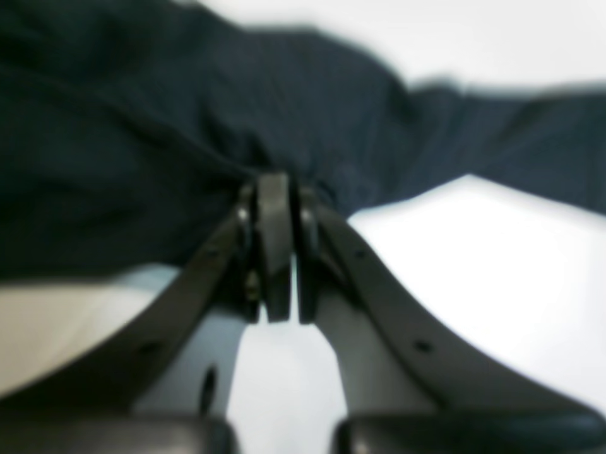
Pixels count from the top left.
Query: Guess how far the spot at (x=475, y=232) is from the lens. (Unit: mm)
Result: 216 millimeters
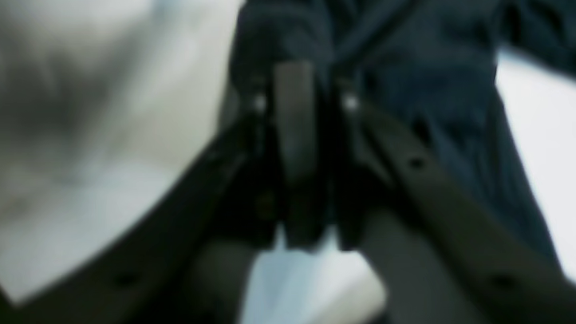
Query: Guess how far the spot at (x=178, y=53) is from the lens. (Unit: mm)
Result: 225 millimeters
